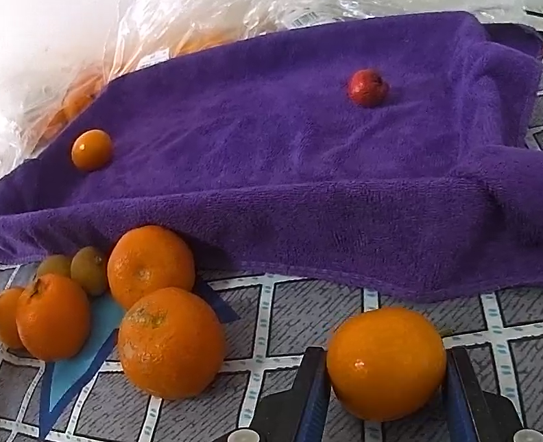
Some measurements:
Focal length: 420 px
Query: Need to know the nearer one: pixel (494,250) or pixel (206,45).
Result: Pixel (494,250)
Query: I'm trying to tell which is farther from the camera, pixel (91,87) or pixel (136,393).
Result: Pixel (91,87)
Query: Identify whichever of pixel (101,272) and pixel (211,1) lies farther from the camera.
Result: Pixel (211,1)
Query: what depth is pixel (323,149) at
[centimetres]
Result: 22.2 centimeters
